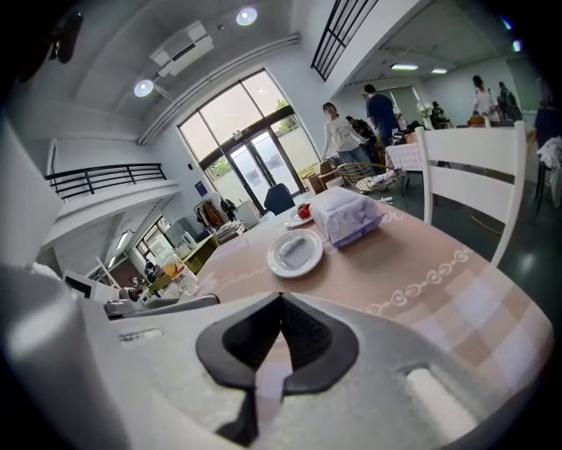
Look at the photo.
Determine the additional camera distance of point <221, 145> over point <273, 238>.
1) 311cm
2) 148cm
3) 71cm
1) 311cm

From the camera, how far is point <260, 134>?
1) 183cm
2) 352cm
2) 352cm

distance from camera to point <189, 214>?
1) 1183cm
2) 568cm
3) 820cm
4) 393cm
4) 393cm

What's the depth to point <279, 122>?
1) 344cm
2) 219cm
1) 344cm

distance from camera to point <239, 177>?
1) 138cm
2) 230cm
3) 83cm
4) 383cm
4) 383cm

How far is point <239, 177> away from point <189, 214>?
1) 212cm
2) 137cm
1) 212cm

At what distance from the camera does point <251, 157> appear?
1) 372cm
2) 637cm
1) 372cm

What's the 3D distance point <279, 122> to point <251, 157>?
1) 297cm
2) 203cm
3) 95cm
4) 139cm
4) 139cm

